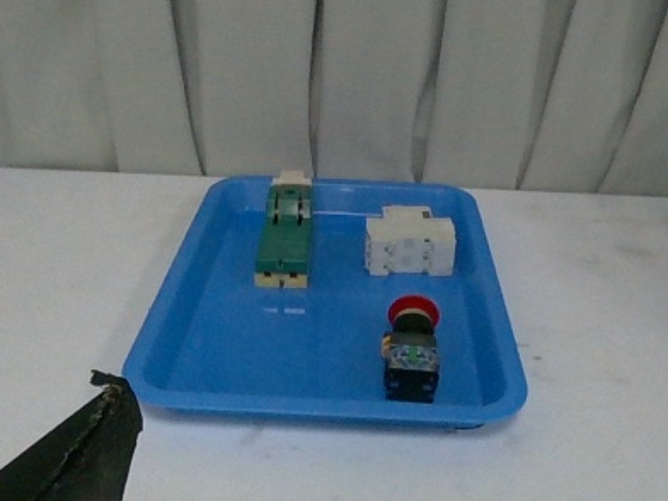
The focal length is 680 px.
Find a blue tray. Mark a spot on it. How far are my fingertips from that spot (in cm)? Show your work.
Where the fingertips would meet: pixel (400, 393), depth ≈ 10.2 cm
Blue tray: pixel (225, 346), depth ≈ 51.2 cm
Ahead = object depth - fingertip depth = 51.2 - 10.2 = 41.0 cm
Right of the fingertips ≈ -9.5 cm
Down from the fingertips ≈ 5.1 cm
Distance = √(ahead² + right² + down²) = √(41.0² + (-9.5)² + 5.1²) = 42.4 cm
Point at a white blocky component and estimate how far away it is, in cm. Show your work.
Pixel: (406, 241)
Opposite edges: (365, 241), (455, 241)
Size in the image = 455 - 365 = 90 px
Real size ≈ 7.8 cm
Depth = focal length · real size / size in the image = 680 · 7.8 / 90 = 58.9 cm
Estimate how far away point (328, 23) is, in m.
0.632
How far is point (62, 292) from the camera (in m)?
0.565
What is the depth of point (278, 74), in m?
0.666
